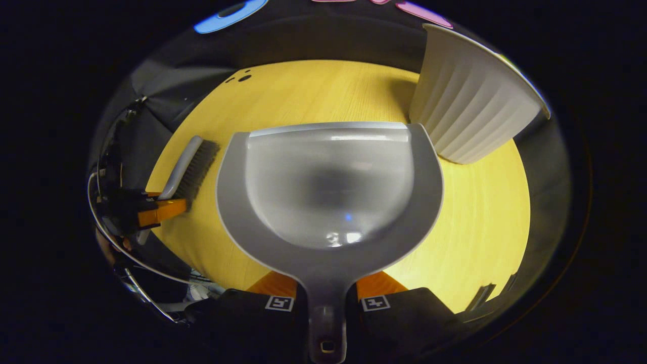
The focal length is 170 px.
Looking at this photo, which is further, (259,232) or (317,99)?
(317,99)

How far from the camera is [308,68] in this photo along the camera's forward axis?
1.305ft

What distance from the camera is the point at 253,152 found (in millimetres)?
175

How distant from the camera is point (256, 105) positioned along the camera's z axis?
0.331 metres

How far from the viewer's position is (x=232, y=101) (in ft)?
1.172

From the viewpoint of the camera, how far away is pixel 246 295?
0.199 feet

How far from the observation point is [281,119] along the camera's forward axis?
0.301 m

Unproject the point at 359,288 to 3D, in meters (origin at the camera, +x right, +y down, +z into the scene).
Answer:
(0.022, 0.072, 0.079)

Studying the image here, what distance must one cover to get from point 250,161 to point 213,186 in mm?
147

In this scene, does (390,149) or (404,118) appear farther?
(404,118)

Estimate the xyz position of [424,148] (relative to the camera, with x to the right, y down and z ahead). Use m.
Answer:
(0.104, -0.044, 0.141)

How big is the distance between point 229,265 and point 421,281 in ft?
0.971

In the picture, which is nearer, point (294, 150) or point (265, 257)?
point (265, 257)

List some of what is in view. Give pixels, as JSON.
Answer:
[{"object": "dustpan", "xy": [328, 202]}, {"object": "garbage bin", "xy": [470, 111]}]

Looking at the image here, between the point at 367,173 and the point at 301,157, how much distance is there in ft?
0.236

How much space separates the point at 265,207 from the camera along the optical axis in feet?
0.525

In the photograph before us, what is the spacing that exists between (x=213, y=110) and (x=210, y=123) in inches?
2.95

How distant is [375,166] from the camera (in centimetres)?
15.9
